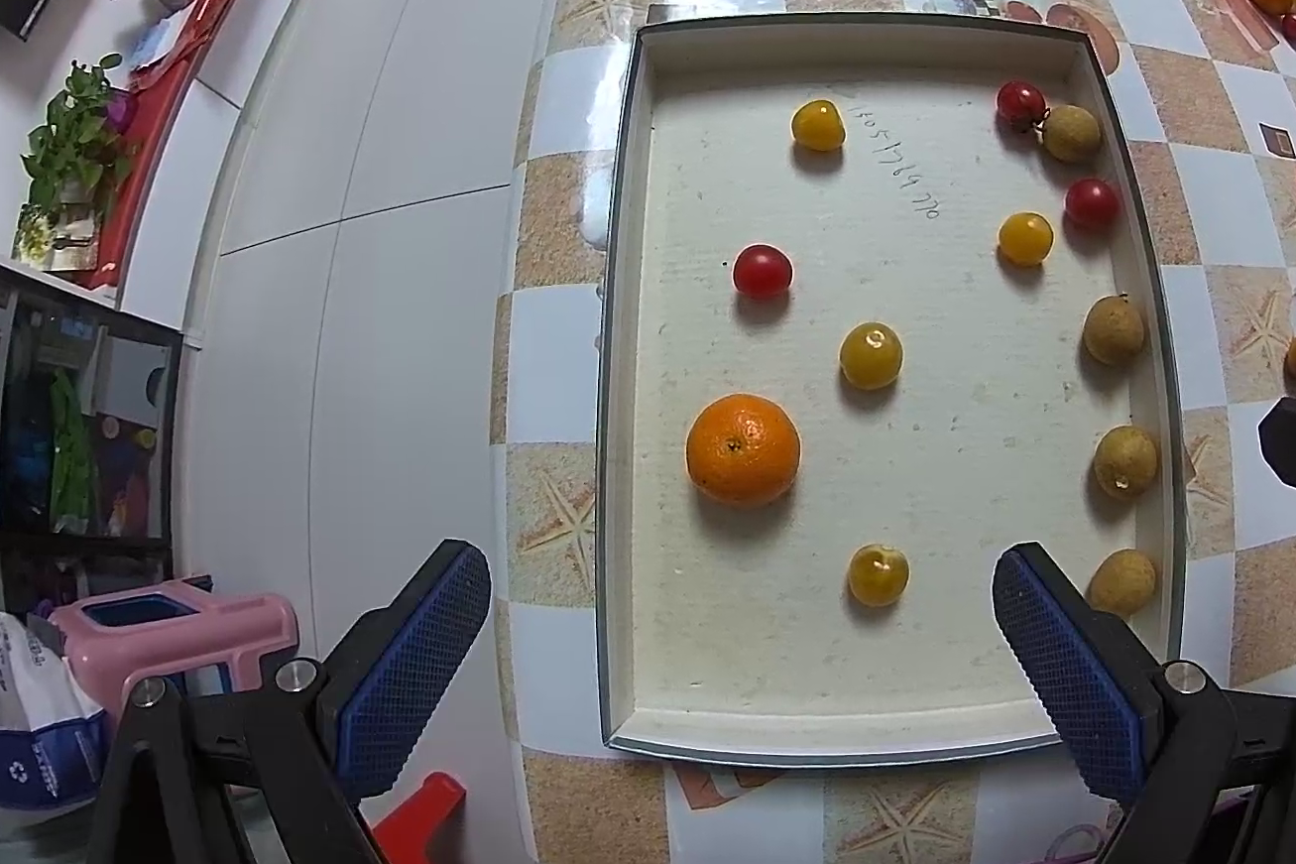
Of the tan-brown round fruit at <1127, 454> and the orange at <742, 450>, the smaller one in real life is the tan-brown round fruit.
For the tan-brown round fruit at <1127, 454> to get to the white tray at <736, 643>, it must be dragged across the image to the left.
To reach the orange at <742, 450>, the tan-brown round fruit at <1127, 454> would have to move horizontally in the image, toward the left.
